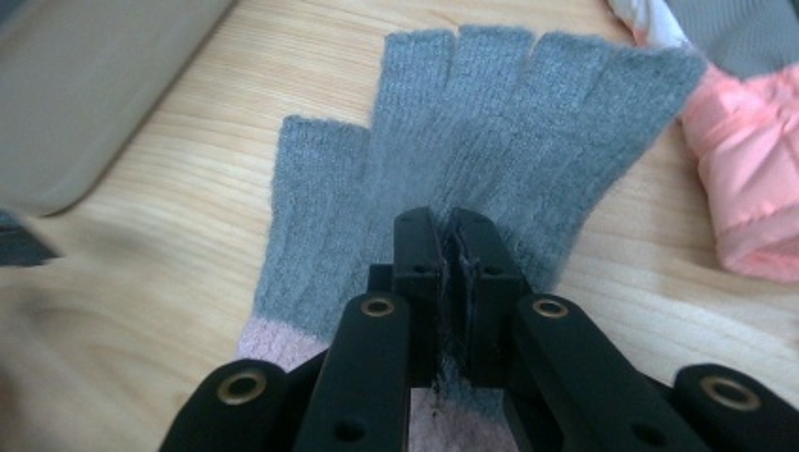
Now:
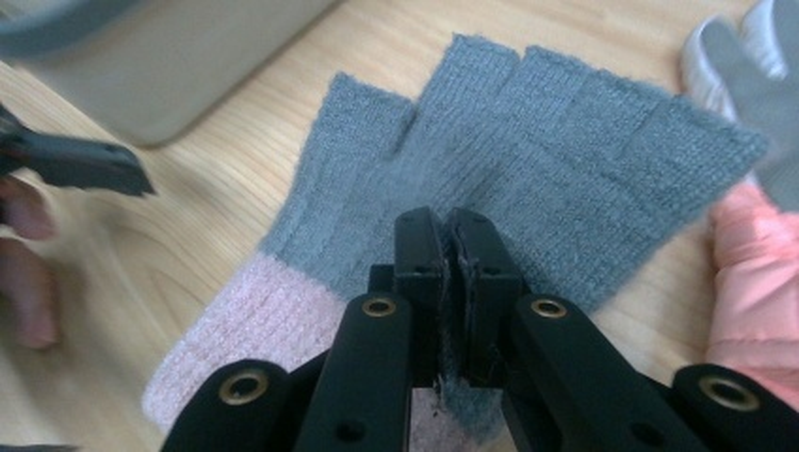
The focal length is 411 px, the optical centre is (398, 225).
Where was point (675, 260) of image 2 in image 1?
[654, 168]
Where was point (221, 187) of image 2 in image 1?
[150, 233]
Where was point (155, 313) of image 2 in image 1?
[107, 394]
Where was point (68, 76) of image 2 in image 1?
out of view
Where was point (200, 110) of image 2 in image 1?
[106, 157]
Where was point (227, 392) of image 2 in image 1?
on the gripper
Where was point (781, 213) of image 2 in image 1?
[741, 82]
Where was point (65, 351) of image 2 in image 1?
out of view
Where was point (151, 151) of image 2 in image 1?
[59, 216]
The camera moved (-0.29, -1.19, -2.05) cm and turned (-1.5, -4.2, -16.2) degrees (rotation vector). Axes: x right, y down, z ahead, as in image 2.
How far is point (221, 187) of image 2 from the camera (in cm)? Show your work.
Same point in image 1: (150, 233)
Lens distortion: small
Without the rotation = (150, 233) rotated by (1.5, 4.2, 16.2) degrees = (197, 160)
Parallax in y = 160 - 187 = -27 px
Pixels from centre = 160 - 225 = -65 px
Depth = (focal length · move down - pixels from centre · move ahead) / parallax = (411 · (-1.19) - (-65) · (-2.05)) / (-27) = (-489.09 - 133.25) / (-27) = -622.34 / (-27) = 23.0 cm
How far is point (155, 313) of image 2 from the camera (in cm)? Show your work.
Same point in image 1: (107, 394)
Lens distortion: small
Without the rotation = (107, 394) rotated by (1.5, 4.2, 16.2) degrees = (120, 295)
Parallax in x = 120 - 155 = -35 px
Pixels from centre = 120 - 398 = -278 px
Depth = (focal length · move right - pixels from centre · move ahead) / parallax = (411 · (-0.29) - (-278) · (-2.05)) / (-35) = (-119.19 - 569.9) / (-35) = -689.09 / (-35) = 19.7 cm
